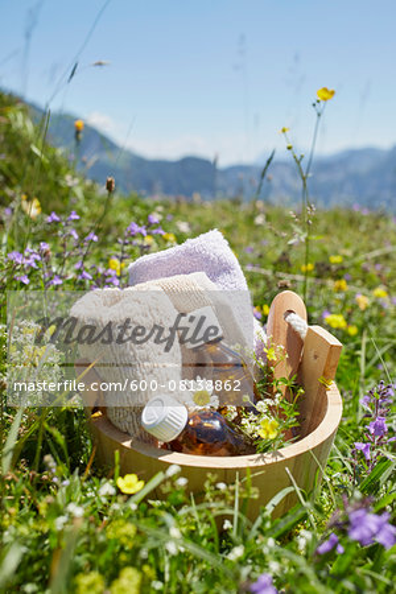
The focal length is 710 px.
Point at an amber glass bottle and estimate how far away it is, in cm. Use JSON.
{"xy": [192, 429], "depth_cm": 51.1}
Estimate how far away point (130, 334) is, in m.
0.514
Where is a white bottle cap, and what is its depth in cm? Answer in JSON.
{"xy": [164, 417], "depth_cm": 47.3}
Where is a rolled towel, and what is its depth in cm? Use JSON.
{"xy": [130, 351], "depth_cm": 51.1}
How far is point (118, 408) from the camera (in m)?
0.510
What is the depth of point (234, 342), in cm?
60.1
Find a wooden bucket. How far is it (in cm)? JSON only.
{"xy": [259, 465], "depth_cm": 47.3}
